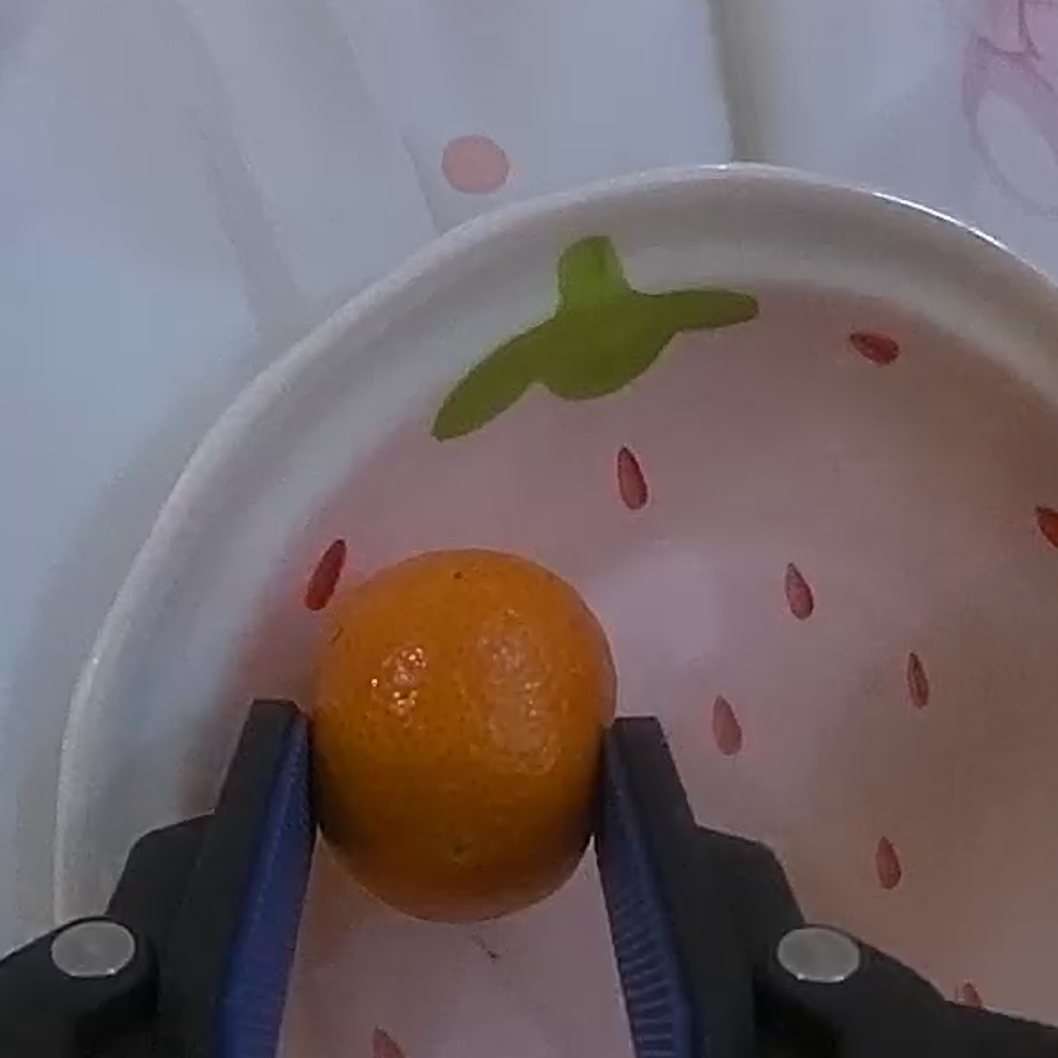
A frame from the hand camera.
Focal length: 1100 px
Looking at the picture, what's the actual width of the big orange at 467,672?
31 mm
The big orange at 467,672 — depth?
111 mm
Find the depth of the pink strawberry-pattern plate.
164 mm
